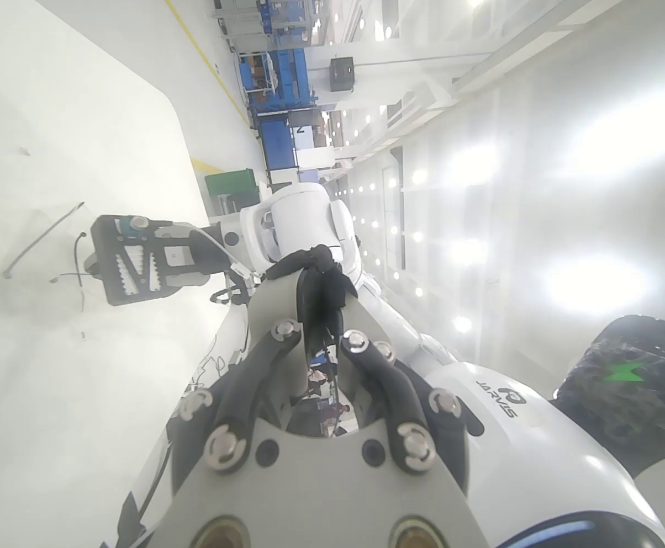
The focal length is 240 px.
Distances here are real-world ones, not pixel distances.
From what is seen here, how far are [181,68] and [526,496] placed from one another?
3.415 meters

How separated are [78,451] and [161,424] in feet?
0.477

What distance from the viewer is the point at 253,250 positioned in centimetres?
26.9

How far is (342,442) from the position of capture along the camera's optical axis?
0.204 ft

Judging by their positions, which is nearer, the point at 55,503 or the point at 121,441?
the point at 55,503

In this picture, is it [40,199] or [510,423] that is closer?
[40,199]

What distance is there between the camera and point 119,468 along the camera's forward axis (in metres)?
0.301

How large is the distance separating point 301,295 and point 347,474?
0.070m

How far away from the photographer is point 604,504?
11.20 inches

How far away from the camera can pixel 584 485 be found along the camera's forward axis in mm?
295

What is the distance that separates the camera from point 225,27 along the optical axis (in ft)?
12.468

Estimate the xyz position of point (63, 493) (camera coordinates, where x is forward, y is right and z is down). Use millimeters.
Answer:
(235, -268, 219)

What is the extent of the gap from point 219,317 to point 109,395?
394mm

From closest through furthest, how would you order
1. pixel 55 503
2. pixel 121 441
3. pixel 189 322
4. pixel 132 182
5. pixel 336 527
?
1. pixel 336 527
2. pixel 55 503
3. pixel 121 441
4. pixel 132 182
5. pixel 189 322

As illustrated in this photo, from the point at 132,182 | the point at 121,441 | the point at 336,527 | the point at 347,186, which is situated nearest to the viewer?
the point at 336,527

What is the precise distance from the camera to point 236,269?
10.85 inches

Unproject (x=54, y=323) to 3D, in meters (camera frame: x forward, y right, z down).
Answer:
(0.256, -0.299, 0.053)

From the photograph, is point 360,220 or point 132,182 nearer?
point 132,182

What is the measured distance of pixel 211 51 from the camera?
323.1 cm

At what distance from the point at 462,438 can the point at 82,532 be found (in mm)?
413

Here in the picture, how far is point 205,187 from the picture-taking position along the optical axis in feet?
8.061

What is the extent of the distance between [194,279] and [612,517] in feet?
1.757

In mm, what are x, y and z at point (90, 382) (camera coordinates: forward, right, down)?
(284, -288, 129)
